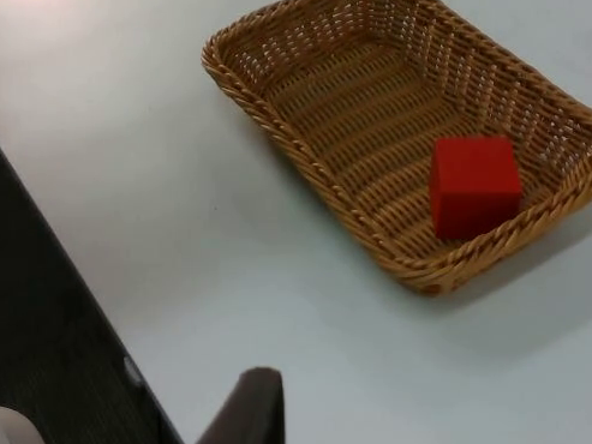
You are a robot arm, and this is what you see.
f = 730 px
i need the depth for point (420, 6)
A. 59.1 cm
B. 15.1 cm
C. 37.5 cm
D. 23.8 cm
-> A
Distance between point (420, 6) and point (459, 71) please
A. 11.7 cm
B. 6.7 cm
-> B
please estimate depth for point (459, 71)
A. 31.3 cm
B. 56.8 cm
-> B
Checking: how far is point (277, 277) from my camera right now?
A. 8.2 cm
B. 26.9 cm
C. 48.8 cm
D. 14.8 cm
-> C
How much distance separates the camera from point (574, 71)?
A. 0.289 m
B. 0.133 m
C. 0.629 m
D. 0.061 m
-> C
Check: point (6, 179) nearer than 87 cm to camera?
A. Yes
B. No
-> B
